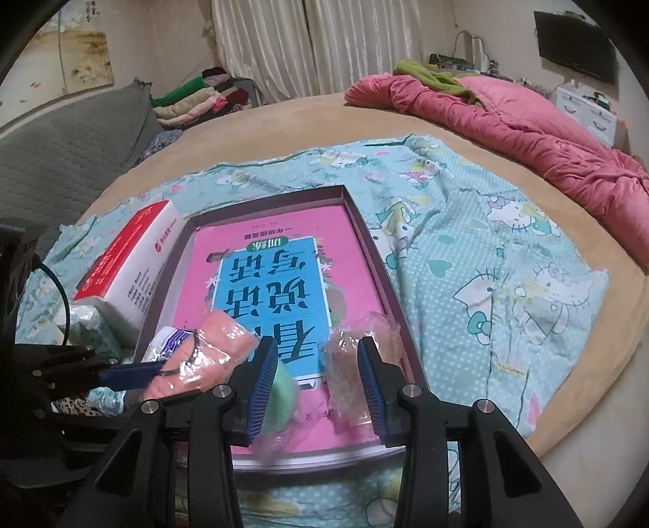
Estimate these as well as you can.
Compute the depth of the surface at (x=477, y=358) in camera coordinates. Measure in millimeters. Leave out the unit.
165
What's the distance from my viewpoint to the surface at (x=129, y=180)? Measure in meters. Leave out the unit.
0.740
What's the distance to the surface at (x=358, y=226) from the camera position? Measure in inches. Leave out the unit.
10.8
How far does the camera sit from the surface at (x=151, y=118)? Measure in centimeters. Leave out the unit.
119.4
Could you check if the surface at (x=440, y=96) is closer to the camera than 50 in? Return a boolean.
True
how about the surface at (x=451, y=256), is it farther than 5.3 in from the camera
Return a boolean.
True
